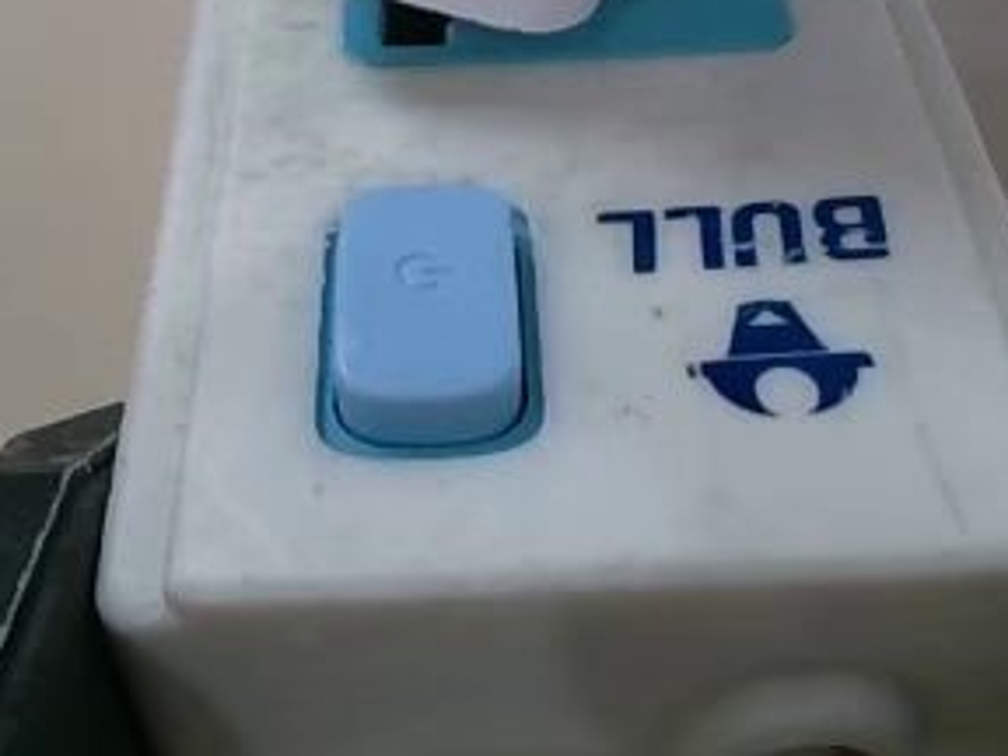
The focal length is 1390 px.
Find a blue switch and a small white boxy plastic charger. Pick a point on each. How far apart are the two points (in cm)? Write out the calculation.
Blue switch: at (428, 295), depth ≈ 7.9 cm
Small white boxy plastic charger: at (614, 453), depth ≈ 7.6 cm
Offset in the image plane ≈ 1.3 cm
Depth offset = 7.9 - 7.6 = 0.3 cm
Distance = √(offset in the image plane² + depth offset²) = √(1.3² + 0.3²) = 1.3 cm
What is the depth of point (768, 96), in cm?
9.4
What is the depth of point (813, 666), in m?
0.075
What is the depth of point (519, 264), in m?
0.084
